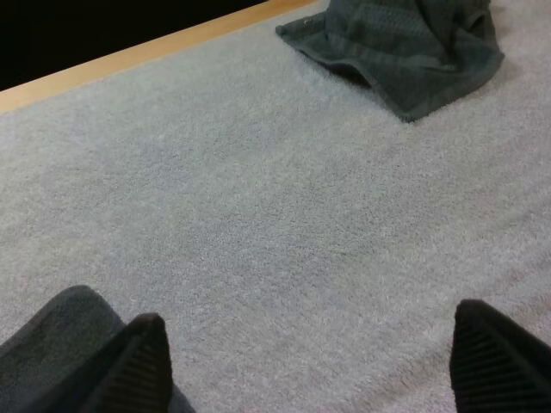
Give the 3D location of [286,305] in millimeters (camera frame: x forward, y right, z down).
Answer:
(372, 0, 64)

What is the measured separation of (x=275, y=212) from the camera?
0.44 meters

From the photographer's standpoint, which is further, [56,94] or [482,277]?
[56,94]

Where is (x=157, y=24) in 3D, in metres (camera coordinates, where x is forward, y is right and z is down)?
(0.796, -0.194, -0.289)

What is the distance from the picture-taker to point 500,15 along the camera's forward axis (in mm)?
628

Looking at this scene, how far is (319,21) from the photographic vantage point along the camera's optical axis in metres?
0.64

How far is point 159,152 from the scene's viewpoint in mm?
506

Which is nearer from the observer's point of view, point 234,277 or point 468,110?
point 234,277

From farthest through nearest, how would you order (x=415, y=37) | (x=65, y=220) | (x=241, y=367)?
(x=415, y=37), (x=65, y=220), (x=241, y=367)

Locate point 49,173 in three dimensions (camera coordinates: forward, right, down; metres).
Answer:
(0.498, -0.224, -0.040)

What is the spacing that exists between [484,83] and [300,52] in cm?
20.5

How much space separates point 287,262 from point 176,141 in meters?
0.19

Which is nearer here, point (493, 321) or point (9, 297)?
point (493, 321)

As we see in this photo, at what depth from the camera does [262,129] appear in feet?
1.69

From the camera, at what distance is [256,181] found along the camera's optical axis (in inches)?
18.32

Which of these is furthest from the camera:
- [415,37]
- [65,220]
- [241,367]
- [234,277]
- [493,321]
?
[415,37]

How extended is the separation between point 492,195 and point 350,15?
0.960ft

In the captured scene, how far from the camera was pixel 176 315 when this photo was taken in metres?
0.38

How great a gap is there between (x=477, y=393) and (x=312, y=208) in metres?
0.35

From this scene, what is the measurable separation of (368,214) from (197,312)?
0.16 meters

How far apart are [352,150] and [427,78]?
0.376ft

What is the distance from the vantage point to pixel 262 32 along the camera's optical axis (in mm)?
650

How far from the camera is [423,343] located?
1.123 feet
